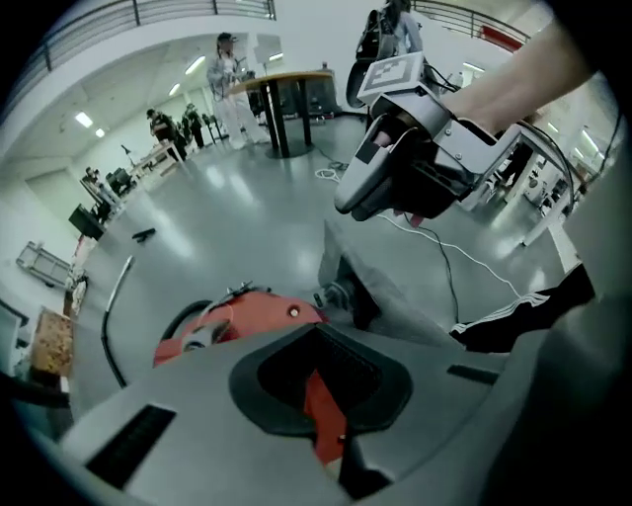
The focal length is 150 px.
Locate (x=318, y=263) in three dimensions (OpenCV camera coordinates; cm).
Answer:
(1.5, 5.4, 67.7)

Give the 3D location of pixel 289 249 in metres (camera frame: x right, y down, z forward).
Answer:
(-0.125, -0.010, 0.729)

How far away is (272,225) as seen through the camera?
0.83 metres

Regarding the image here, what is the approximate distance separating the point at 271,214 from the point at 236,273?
0.41 meters

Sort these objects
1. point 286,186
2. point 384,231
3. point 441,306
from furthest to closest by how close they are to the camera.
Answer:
point 286,186 > point 384,231 > point 441,306

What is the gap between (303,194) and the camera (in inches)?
38.56

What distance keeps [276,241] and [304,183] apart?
0.56m

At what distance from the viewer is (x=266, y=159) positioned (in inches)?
55.07

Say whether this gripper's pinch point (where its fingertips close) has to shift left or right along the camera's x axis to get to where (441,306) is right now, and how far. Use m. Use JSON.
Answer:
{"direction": "right", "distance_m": 0.550}

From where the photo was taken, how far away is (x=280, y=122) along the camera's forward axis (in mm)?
1116

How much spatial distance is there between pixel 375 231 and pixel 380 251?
0.413 feet

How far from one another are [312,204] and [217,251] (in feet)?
2.06

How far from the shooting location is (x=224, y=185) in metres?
1.16

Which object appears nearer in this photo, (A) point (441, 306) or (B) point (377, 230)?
(A) point (441, 306)

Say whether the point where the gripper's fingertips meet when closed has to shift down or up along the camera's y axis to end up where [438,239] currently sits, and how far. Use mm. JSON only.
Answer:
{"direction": "up", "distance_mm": 122}

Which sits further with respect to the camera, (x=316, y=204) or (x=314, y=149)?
(x=314, y=149)

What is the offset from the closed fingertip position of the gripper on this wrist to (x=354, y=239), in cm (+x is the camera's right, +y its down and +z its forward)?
(18.9, -11.4, 63.1)

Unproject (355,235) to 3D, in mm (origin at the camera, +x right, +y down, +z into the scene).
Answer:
(211, -82, 754)

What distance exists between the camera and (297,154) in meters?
1.39

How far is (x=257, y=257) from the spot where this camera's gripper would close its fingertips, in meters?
0.67

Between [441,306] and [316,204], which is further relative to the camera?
[316,204]

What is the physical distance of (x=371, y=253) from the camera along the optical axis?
68.9 cm

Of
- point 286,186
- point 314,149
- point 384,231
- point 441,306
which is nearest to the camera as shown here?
point 441,306

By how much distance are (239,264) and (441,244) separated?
109.1 centimetres

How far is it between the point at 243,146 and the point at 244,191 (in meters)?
1.42

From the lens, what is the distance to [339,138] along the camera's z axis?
5.431 feet

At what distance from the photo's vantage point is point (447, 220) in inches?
30.83
